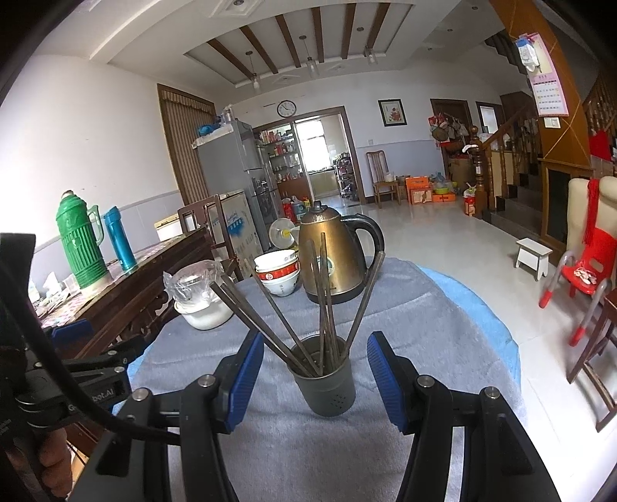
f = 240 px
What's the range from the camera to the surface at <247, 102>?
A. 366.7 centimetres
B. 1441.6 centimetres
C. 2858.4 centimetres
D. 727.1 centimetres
A
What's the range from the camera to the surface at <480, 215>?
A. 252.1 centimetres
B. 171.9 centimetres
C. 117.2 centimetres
A
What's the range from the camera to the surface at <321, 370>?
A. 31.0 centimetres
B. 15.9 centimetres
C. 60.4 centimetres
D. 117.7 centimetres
A
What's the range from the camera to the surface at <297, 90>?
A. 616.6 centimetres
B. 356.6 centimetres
B
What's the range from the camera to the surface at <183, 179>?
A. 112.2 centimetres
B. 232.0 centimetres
B
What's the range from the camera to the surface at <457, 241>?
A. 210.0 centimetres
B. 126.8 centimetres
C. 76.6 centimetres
A
